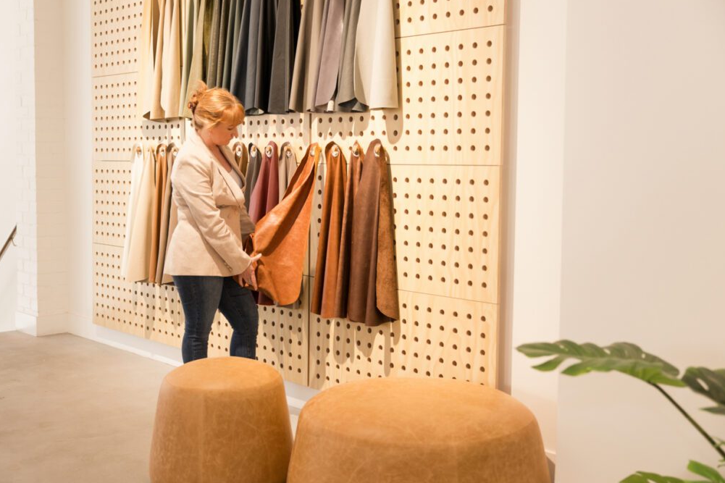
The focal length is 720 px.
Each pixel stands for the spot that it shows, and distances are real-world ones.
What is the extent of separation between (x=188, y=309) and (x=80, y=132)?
8.93ft

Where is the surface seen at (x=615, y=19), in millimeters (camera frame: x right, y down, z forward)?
(779, -681, 2206)

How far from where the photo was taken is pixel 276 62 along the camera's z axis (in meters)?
3.82

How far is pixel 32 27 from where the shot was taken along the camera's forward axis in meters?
5.54

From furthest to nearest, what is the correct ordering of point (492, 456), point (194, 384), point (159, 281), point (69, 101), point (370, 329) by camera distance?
point (69, 101) → point (159, 281) → point (370, 329) → point (194, 384) → point (492, 456)

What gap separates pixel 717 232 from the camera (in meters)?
2.06

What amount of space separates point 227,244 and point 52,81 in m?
3.17

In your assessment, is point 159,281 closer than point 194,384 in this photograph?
No

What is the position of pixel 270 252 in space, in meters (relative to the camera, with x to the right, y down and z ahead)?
(-0.47, 0.06, 3.66)

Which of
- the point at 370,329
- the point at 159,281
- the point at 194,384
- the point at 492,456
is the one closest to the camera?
the point at 492,456

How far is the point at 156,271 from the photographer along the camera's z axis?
4611 millimetres

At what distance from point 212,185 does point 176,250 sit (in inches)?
14.3

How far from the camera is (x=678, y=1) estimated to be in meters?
2.09

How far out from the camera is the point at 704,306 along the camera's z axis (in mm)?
2082

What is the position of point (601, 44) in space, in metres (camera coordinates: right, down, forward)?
(0.74, -0.61, 2.23)

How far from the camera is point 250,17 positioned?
393 cm

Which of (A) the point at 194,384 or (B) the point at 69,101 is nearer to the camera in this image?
(A) the point at 194,384

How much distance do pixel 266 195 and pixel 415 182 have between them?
0.97 metres

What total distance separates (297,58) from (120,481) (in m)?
2.19

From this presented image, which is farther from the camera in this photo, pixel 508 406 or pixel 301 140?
pixel 301 140

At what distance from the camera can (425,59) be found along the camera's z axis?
327 centimetres

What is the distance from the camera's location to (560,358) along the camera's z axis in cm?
128

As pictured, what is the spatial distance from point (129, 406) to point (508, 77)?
2685 mm
